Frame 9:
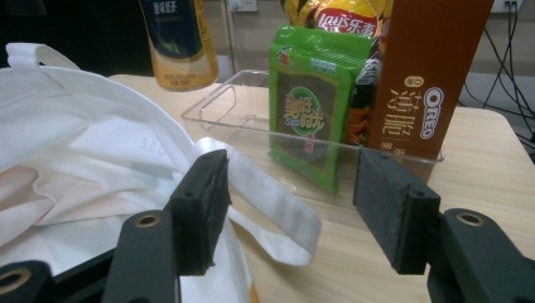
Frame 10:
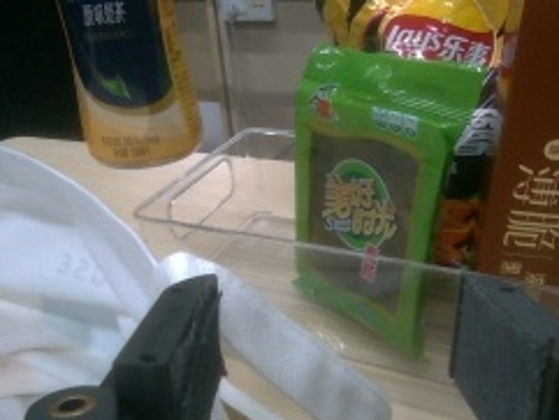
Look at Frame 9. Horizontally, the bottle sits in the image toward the left.
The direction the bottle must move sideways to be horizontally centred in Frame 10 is right.
